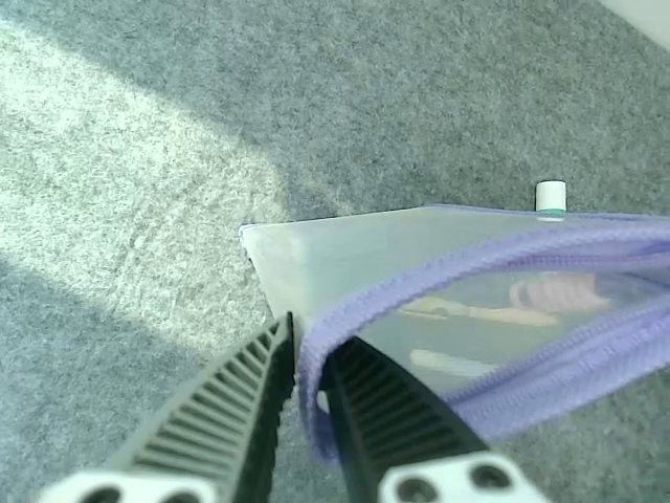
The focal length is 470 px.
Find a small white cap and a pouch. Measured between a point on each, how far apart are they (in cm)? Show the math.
Small white cap: pixel (550, 199), depth ≈ 33.8 cm
Pouch: pixel (344, 262), depth ≈ 27.9 cm
Difference across the image ≈ 15.4 cm
Depth difference = 33.8 - 27.9 = 5.9 cm
Straight-line distance = √(difference across the image² + depth difference²) = √(15.4² + 5.9²) = 16.5 cm
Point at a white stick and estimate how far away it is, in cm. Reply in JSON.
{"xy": [455, 365], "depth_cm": 29.3}
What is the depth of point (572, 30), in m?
0.380
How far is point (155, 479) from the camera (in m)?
0.072
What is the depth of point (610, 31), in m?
0.391
